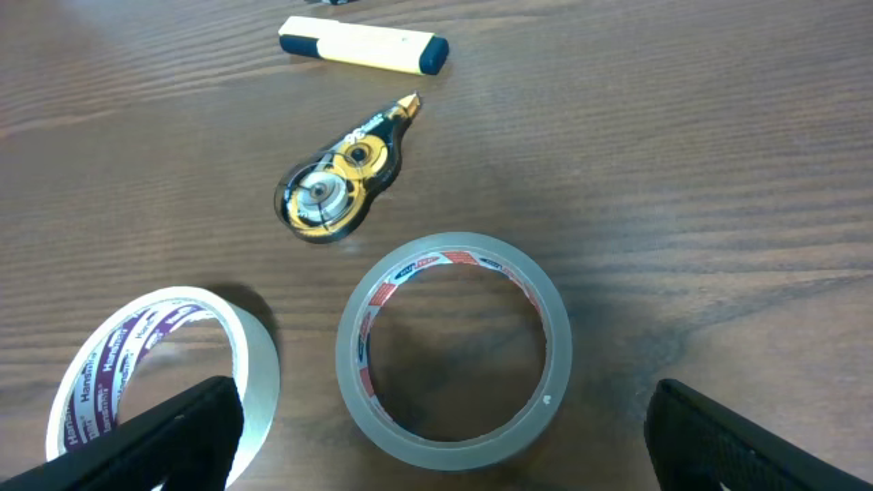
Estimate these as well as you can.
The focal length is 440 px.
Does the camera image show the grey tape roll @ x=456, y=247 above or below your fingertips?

above

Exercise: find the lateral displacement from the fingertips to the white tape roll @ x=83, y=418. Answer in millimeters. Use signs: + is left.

154

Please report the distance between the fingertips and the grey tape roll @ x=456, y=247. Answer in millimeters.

103

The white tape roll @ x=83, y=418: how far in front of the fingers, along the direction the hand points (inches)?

2.6

